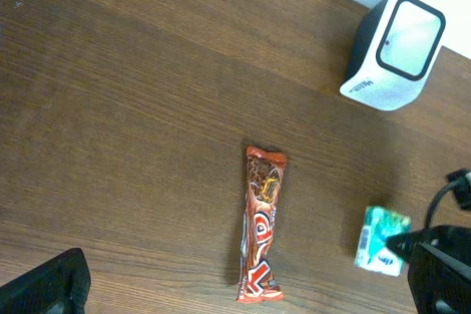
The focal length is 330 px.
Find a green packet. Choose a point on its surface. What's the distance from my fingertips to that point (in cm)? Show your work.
Where the fingertips would meet: pixel (248, 264), depth: about 9.5 cm
Green packet: pixel (387, 224), depth: about 41.0 cm
Ahead = object depth - fingertip depth = 41.0 - 9.5 = 31.5 cm
Right of the fingertips: about 17.2 cm
Down from the fingertips: about 6.1 cm
Straight-line distance = sqrt(ahead^2 + right^2 + down^2) = sqrt(31.5^2 + 17.2^2 + 6.1^2) = 36.4 cm
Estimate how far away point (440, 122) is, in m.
0.492
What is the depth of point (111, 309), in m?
0.336
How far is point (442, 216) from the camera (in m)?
0.475
